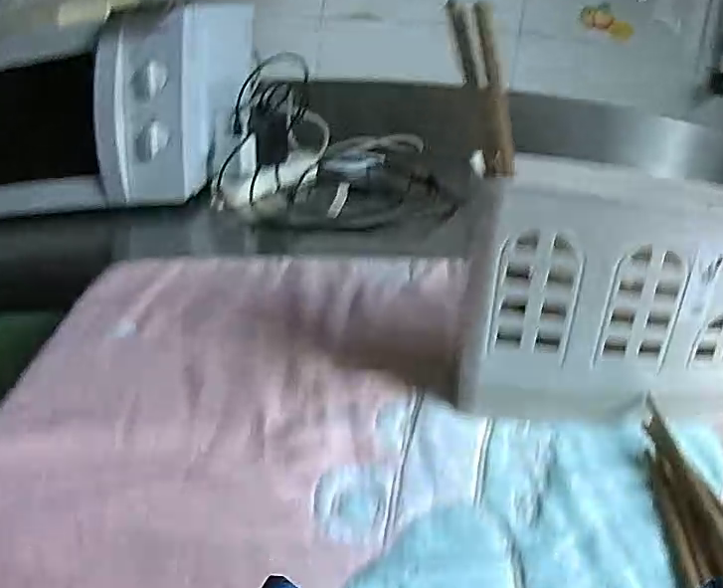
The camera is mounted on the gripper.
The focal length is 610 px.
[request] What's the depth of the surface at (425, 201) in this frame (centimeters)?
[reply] Maybe 78.1 centimeters.
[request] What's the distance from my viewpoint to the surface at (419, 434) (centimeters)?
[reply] I'd estimate 33.8 centimeters.
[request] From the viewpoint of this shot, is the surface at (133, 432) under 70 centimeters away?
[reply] Yes
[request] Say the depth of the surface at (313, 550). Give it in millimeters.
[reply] Around 263 millimeters.
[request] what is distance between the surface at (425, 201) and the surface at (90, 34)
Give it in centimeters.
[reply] roughly 48.3 centimeters
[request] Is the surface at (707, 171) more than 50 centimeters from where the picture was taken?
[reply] Yes
